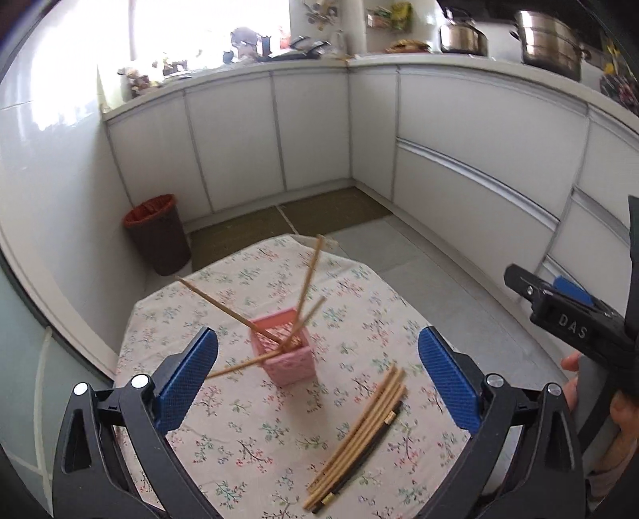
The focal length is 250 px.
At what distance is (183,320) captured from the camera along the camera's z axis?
1.478 ft

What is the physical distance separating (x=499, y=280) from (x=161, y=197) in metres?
1.403

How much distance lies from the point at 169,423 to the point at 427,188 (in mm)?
1001

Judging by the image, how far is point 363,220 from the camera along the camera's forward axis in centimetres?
118.5

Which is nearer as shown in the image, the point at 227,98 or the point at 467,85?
the point at 467,85

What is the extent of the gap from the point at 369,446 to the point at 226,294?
40.1cm

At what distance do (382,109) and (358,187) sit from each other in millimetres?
561

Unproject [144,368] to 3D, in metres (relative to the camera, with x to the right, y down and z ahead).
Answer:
(-0.347, 0.212, 0.361)

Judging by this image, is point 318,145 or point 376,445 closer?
point 376,445

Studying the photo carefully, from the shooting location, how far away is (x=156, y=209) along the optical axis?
0.939 metres

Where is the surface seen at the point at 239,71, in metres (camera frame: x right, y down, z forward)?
(-0.356, -0.840, 0.801)

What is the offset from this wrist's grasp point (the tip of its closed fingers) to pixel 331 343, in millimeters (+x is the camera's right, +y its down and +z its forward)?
(21, 106, 276)

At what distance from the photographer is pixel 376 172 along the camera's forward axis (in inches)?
45.48

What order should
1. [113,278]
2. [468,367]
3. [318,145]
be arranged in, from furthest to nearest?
[318,145] → [113,278] → [468,367]

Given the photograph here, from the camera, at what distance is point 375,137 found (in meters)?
1.047

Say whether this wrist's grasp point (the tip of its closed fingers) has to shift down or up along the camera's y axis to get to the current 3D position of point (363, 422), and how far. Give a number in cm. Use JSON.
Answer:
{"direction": "down", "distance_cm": 19.5}

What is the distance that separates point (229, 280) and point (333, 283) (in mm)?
232

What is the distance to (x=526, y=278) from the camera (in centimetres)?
12.9

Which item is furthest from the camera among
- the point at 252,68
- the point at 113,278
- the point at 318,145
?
the point at 318,145

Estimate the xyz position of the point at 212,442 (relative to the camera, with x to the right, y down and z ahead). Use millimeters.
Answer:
(-161, 273, 270)

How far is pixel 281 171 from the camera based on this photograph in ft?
3.968

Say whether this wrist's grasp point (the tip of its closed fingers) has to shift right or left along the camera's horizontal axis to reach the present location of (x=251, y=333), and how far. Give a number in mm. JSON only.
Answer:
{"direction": "left", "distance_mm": 93}

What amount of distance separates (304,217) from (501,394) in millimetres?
1213

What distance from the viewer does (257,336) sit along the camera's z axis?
1.091 feet

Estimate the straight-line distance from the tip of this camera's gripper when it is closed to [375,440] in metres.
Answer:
0.268

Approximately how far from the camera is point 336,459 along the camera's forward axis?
255 millimetres

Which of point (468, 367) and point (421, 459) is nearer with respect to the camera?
point (468, 367)
